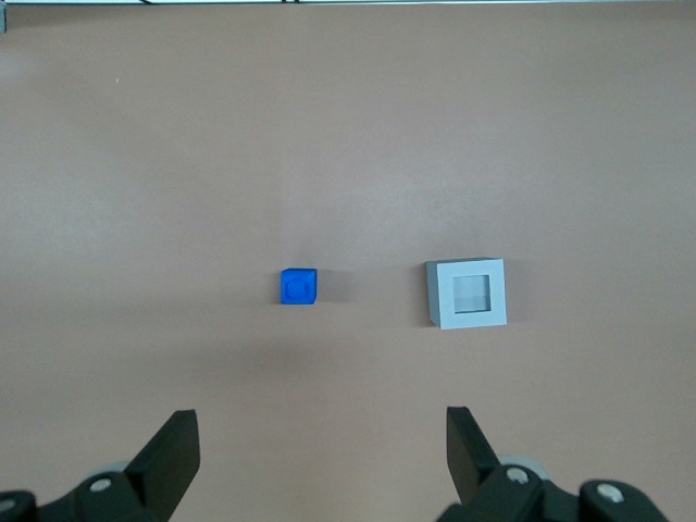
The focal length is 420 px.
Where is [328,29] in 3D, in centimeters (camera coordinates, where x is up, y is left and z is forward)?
(34.7, 3.6, 62.2)

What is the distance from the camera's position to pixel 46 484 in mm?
656

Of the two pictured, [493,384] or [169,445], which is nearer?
[169,445]

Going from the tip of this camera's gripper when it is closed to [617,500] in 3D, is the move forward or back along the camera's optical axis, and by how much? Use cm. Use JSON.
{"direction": "back", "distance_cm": 7.0}

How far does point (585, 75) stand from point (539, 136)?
115 mm

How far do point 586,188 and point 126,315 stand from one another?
0.734 m

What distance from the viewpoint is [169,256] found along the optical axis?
63.9 cm

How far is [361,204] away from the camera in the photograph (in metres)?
0.637

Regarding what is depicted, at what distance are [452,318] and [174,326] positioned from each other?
0.419 metres

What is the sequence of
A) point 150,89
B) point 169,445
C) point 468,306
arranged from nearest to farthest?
point 169,445
point 468,306
point 150,89

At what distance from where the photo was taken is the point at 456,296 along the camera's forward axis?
1.886 feet

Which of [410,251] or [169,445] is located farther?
[410,251]

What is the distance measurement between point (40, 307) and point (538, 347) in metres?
0.775

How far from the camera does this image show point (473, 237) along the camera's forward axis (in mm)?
641

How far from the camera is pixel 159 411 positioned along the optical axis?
65.1 cm

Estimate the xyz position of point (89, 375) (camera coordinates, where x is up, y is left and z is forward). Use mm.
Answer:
(-178, 411, 648)

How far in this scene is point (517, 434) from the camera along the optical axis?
0.658 meters

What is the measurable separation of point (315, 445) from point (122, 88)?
24.47 inches

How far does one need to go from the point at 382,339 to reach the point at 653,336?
1.396 feet

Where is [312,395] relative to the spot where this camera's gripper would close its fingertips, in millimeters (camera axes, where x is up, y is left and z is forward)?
(-155, 53, 497)

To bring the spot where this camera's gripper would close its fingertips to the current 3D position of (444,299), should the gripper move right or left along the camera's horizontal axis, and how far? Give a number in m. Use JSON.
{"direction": "right", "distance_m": 0.133}

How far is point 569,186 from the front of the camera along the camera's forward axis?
638 mm

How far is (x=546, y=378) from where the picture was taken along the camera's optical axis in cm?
65.3

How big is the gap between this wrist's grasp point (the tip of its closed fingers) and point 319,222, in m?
0.498

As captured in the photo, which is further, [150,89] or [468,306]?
[150,89]

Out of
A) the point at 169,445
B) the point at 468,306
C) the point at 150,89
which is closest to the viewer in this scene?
the point at 169,445

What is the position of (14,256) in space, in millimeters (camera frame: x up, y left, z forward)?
(9, 519, 637)
